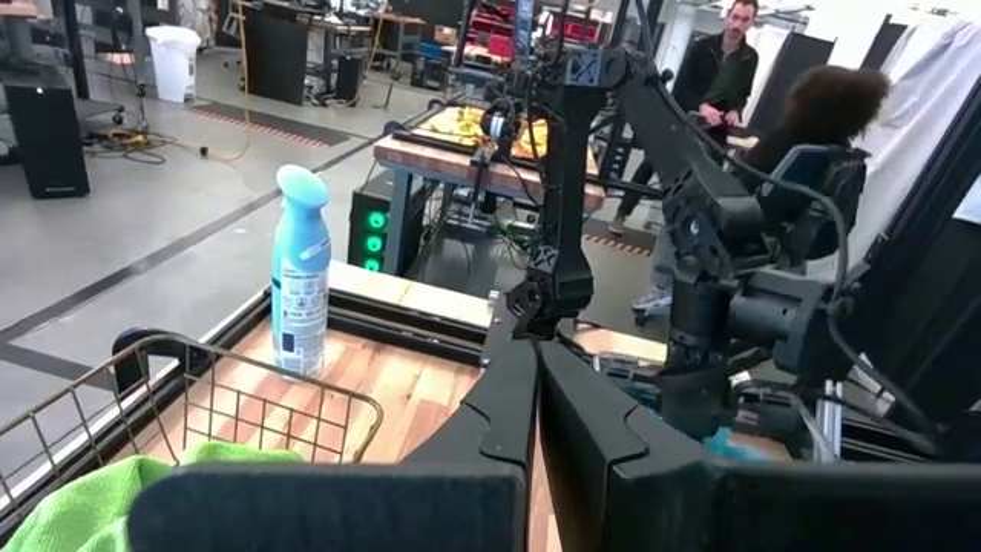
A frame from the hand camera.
**I'm wondering whether the spray bottle at (301, 243) is less wide than 10 centimeters.**
yes

**wondering how long the spray bottle at (301, 243) is**
23.1 centimeters

**Give the 3D distance separating the spray bottle at (301, 243) and the towel at (77, 522).**
28.6 centimeters

**From the camera's point of view, is the spray bottle at (301, 243) or the towel at (77, 522) farther away?**
the spray bottle

